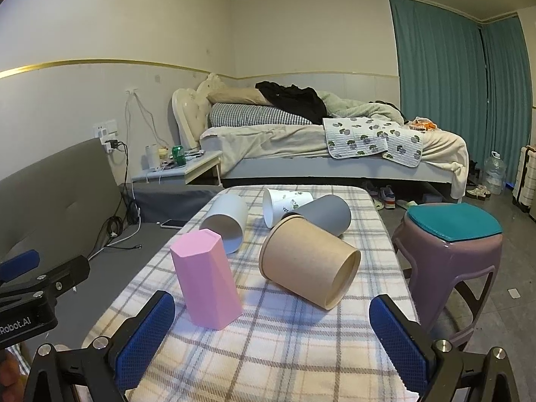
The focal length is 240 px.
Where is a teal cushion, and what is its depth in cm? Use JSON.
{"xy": [449, 222], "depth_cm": 47.5}
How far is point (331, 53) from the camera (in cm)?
224.7
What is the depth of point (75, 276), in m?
0.117
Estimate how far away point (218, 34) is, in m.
1.948
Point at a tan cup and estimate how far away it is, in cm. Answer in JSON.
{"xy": [305, 259], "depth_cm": 23.3}
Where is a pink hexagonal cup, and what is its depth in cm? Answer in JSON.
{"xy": [202, 266], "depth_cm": 20.8}
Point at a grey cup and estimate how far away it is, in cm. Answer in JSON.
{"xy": [329, 213], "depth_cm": 33.8}
